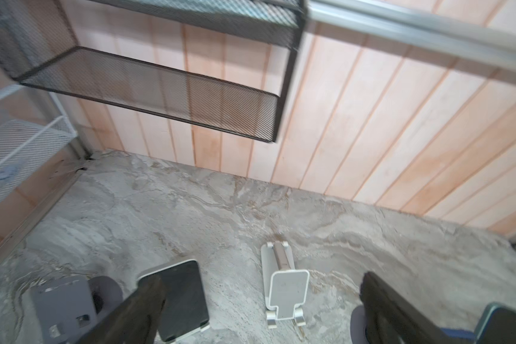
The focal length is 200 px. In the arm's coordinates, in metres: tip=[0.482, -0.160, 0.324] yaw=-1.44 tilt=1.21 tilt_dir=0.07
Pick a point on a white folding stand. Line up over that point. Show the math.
White folding stand: at (286, 280)
Where the gripper would land: (228, 343)
Gap right in the picture ≈ 0.084 m
Gap up in the picture ≈ 0.071 m
Picture right, in the arm's axes = (cos(yaw), sin(yaw)) = (cos(-1.44), sin(-1.44)) = (0.130, -0.991)
Picture up, in the arm's axes = (-sin(yaw), cos(yaw)) = (0.991, 0.130)
Move = gap right * picture right + gap up * picture up = 0.084 * (0.130, -0.991) + 0.071 * (0.991, 0.130) = (0.081, -0.074) m
Target = tip + move = (0.482, -0.160) + (0.081, -0.074) = (0.563, -0.234) m
Distance to move = sqrt(0.081^2 + (-0.074)^2) = 0.110 m
Lined up already (within 0.02 m)? 0.110 >= 0.02, so no
